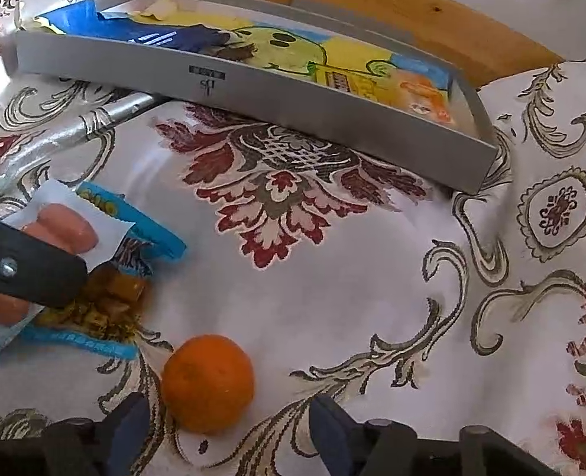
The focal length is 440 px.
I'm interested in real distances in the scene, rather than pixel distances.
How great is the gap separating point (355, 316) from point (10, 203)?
18.3 centimetres

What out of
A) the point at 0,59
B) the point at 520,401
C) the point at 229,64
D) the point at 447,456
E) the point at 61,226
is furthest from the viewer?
the point at 0,59

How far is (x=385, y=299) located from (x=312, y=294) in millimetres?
35

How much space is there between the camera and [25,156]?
212 millimetres

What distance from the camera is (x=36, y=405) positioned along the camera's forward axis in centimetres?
13.6

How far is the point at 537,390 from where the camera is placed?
15.3cm

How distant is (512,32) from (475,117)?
19.2 cm

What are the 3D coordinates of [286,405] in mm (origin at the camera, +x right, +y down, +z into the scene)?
(-2, 67, 171)

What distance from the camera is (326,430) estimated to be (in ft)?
0.36

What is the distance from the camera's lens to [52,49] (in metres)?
0.27

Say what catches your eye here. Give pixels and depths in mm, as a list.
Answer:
- orange (208,384): 148 mm
- tabletop (344,274): 205 mm
- blue snack bag (107,304): 192 mm

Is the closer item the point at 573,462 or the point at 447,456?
the point at 447,456

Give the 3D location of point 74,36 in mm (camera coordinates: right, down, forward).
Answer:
(-141, -143, 253)

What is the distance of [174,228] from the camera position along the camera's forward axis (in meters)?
0.22

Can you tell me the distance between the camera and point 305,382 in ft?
0.59

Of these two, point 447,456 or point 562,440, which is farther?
point 562,440

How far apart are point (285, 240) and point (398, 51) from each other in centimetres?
33.2

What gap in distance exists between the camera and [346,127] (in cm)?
25.7
